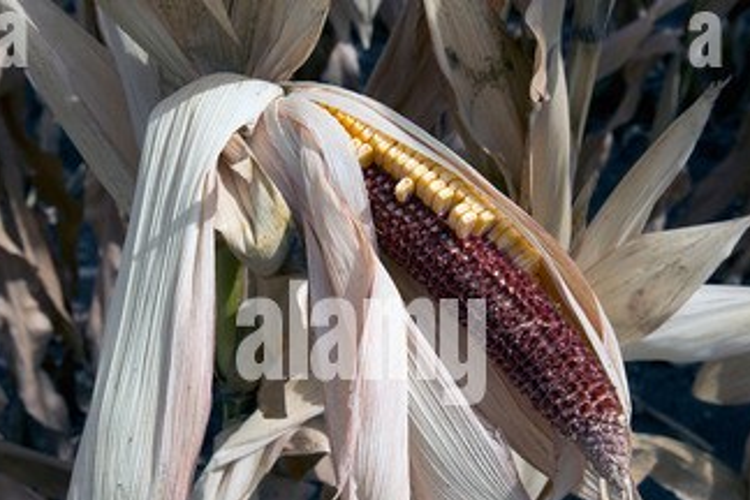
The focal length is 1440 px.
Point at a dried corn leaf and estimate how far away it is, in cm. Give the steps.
Location: (644, 186)
Edge pixels: (582, 265), (718, 86)
Apparent size = sqrt((718 - 582)^2 + (265 - 86)^2) = 225 px
True size ≈ 9.4 cm
Depth = focal length * true size / apparent size = 1440 * 9.4 / 225 = 60.2 cm
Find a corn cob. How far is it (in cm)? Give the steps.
Location: (505, 288)
Edge pixels: (339, 112), (626, 487)
Apparent size = sqrt((626 - 339)^2 + (487 - 112)^2) = 472 px
True size ≈ 17.8 cm
Depth = focal length * true size / apparent size = 1440 * 17.8 / 472 = 54.3 cm
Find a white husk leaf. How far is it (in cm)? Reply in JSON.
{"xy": [151, 357], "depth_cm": 51.8}
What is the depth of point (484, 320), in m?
0.544
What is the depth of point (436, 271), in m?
0.545
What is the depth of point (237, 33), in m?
0.561
